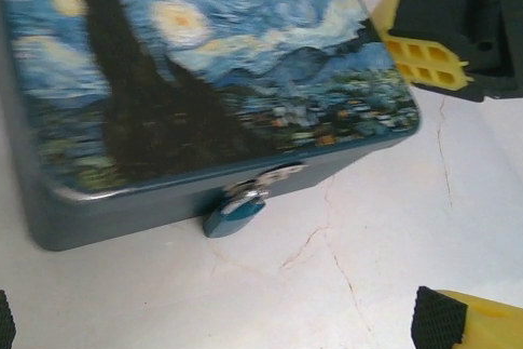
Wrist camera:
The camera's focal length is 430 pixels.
the padlock at (x=235, y=209) depth (from camera) = 0.190 m
the Starry-Night tin at (x=181, y=58) depth (from camera) = 0.151 m
sideways alignment to the Starry-Night tin at (x=181, y=58) = left by 0.010 m
the Starry-Night tin at (x=181, y=58) vertical displacement from gripper boresight, wrist camera = up by 0.035 m
the padlock at (x=235, y=209) left/right from fingers = right by 0.012 m
